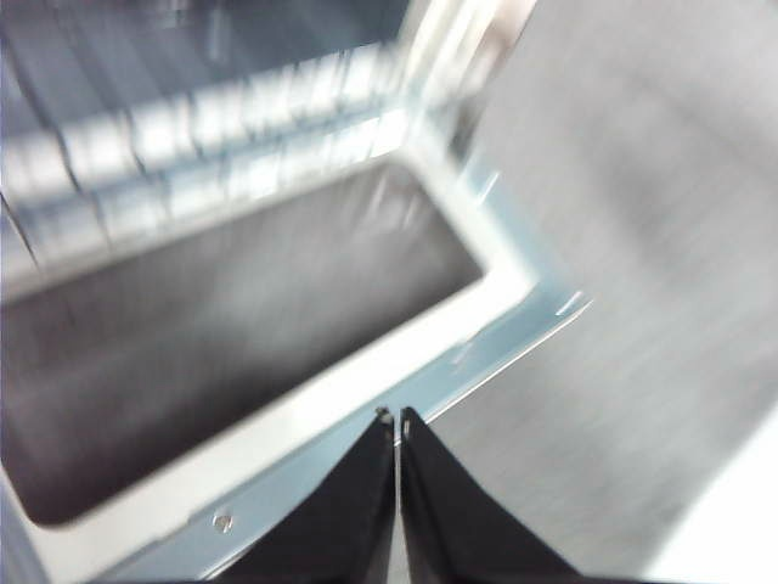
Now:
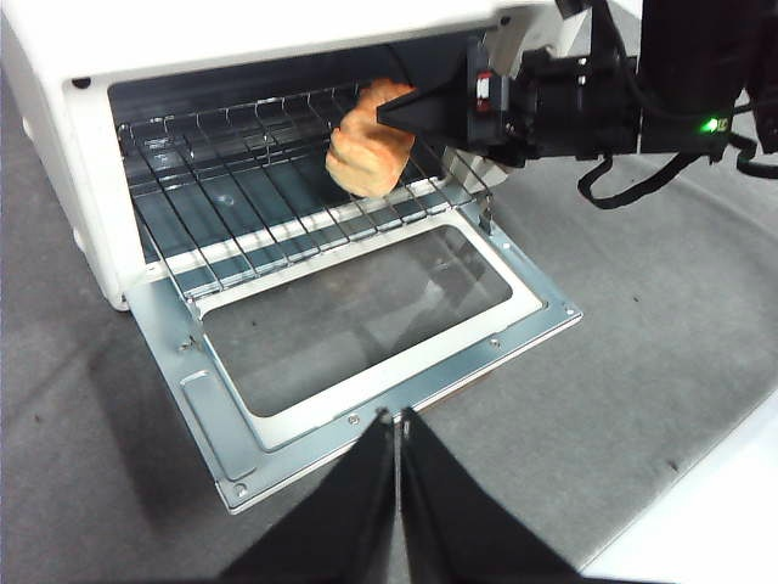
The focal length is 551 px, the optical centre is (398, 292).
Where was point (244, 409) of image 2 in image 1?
[20, 513]
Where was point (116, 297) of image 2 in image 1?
out of view
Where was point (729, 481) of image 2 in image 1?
[732, 528]
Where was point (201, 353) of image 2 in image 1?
out of view
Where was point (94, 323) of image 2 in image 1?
out of view
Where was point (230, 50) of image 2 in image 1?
out of view
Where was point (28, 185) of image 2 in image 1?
out of view
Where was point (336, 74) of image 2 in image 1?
out of view
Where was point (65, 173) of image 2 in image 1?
out of view
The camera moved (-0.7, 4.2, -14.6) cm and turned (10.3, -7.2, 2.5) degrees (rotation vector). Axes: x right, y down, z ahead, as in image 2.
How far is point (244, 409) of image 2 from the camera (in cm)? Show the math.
Match in image 1: (20, 513)
Lens distortion: small
With the camera's turn undone = (20, 513) rotated by (-10.3, 7.2, -2.5) degrees = (97, 631)
Disparity in y = 631 - 409 = 222 px
Pixels from centre = 631 - 292 = 339 px
Depth = (focal length * move down - pixels from centre * move ahead) / disparity = (551 * 4.2 - 339 * (-14.6)) / 222 = (2314.2 - (-4949.4)) / 222 = 7263.6 / 222 = 32.7 cm
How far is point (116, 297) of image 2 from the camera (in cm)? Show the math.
Match in image 1: out of view, so can't triangulate
Estimated depth ~ 35.6 cm
